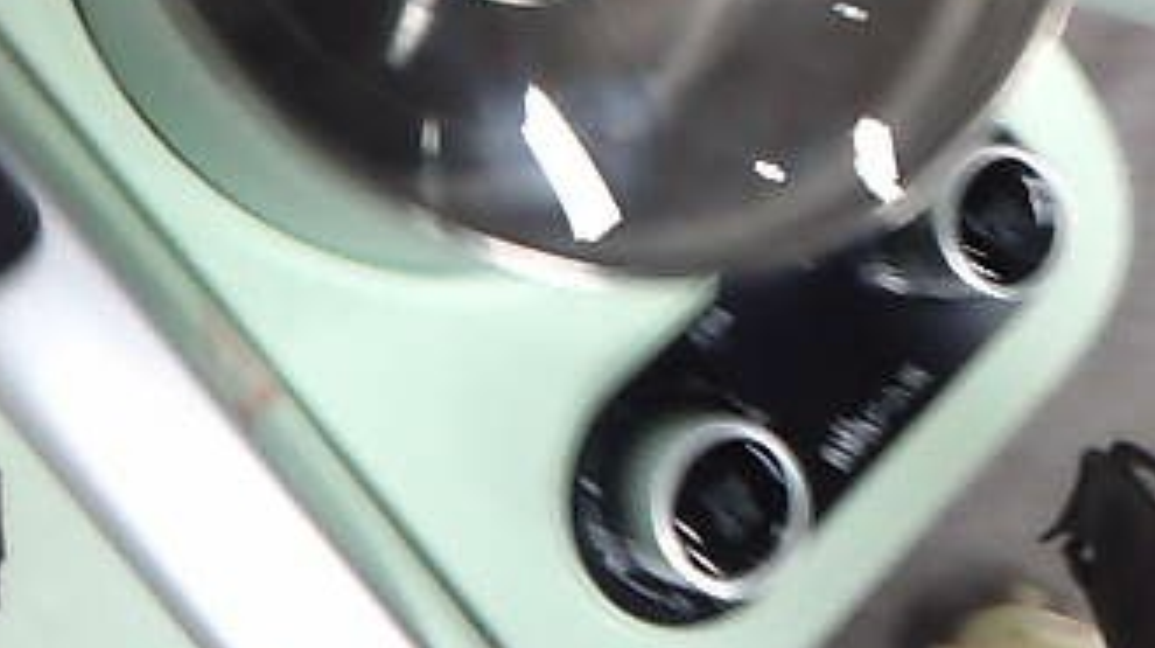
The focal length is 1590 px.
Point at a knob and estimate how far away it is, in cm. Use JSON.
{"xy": [715, 506], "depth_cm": 29.6}
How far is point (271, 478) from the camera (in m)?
0.221
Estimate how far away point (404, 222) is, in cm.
21.4
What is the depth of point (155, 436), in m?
0.215
